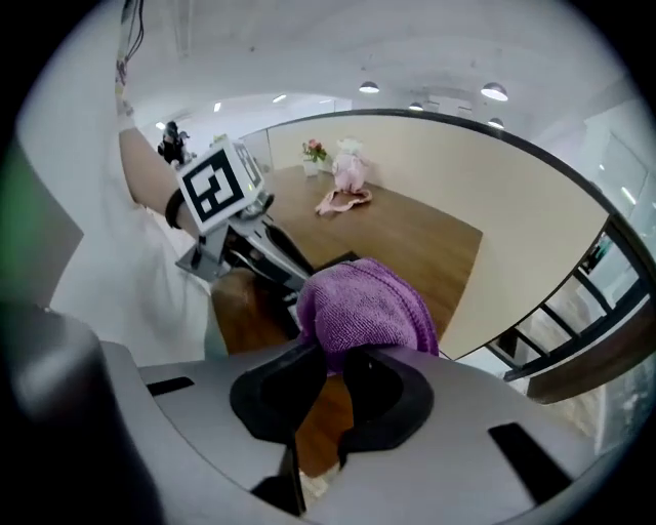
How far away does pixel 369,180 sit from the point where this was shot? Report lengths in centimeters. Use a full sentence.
The camera sees pixel 369,180 at a depth of 58 centimeters.
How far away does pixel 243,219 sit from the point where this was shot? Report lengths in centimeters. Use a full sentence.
The camera sees pixel 243,219 at a depth of 15 centimeters.
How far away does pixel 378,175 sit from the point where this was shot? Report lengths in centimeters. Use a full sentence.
The camera sees pixel 378,175 at a depth of 53 centimeters.
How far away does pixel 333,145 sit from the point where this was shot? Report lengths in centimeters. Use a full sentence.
The camera sees pixel 333,145 at a depth of 61 centimeters.
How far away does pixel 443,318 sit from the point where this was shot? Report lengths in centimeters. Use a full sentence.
The camera sees pixel 443,318 at a depth of 19 centimeters.
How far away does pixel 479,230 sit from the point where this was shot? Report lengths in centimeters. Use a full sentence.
The camera sees pixel 479,230 at a depth of 35 centimeters.
